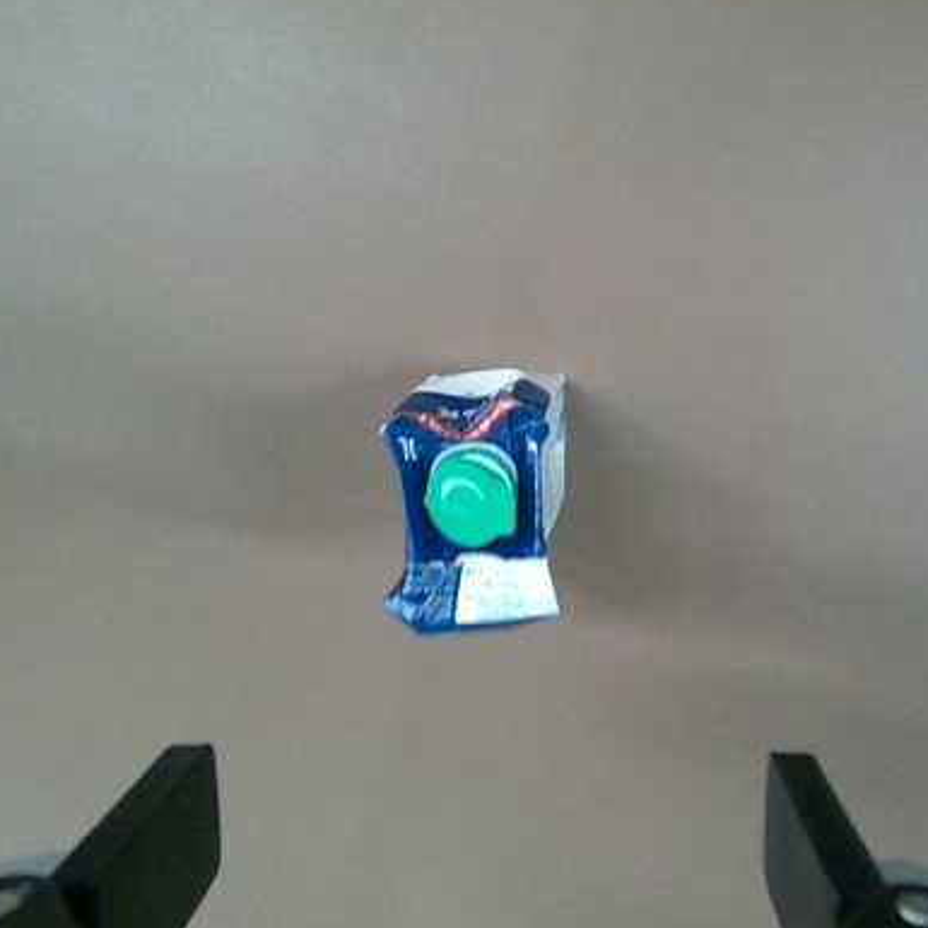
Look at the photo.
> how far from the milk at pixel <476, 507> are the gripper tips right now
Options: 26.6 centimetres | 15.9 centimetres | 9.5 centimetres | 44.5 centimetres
15.9 centimetres
